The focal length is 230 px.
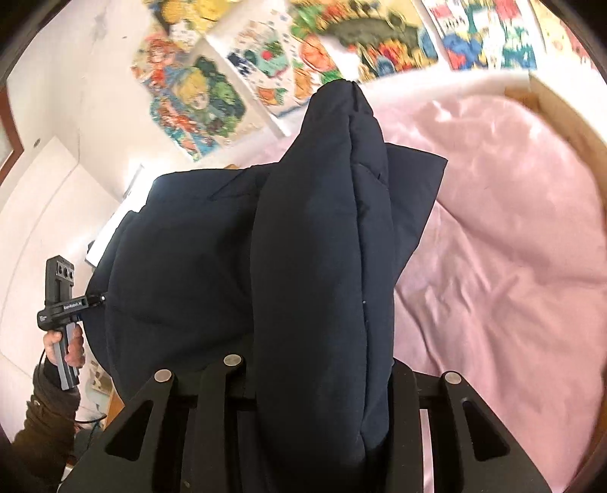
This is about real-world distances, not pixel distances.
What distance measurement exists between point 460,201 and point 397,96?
1.165 feet

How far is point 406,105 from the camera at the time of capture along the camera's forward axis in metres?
0.44

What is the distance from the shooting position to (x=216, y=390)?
0.200 feet

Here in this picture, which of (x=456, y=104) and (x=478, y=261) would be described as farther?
(x=456, y=104)

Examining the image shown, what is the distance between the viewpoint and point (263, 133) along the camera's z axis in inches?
27.37

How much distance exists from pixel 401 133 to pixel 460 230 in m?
0.27

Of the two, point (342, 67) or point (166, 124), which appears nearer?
point (342, 67)

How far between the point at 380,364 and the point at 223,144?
925 mm

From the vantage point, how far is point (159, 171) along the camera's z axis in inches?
44.32

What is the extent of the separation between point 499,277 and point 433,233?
101mm

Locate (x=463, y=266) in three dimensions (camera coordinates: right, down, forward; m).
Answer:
(0.175, 0.012, 0.217)

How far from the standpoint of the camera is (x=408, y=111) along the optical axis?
16.40 inches

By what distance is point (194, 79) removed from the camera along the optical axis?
537mm

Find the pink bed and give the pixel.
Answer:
(511,247)

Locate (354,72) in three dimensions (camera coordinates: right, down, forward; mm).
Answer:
(116, -443, 426)

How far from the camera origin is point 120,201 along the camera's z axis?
1.79 meters

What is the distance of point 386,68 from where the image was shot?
38.8 cm

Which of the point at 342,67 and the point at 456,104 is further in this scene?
the point at 342,67
